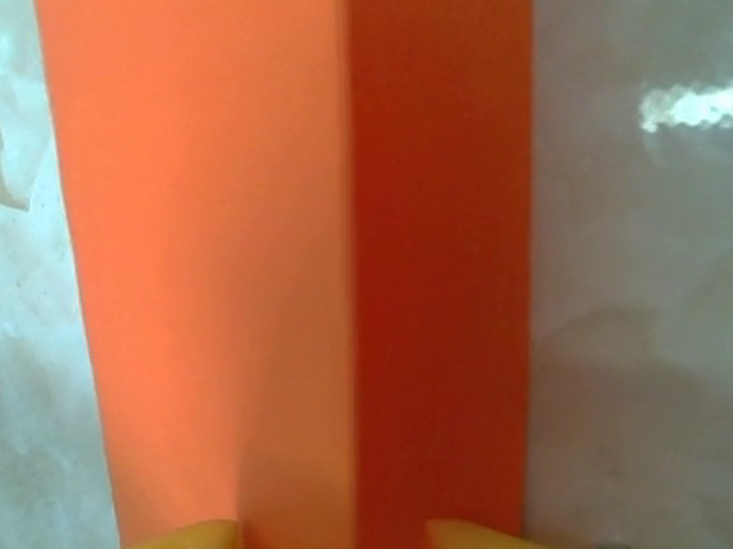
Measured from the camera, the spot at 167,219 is 10.1 centimetres away.
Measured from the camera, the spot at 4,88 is 15.2 centimetres away.
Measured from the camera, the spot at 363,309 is 7.6 centimetres away.
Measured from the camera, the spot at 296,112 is 7.5 centimetres away.
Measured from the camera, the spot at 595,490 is 8.5 centimetres away.
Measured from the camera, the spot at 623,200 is 7.4 centimetres away.
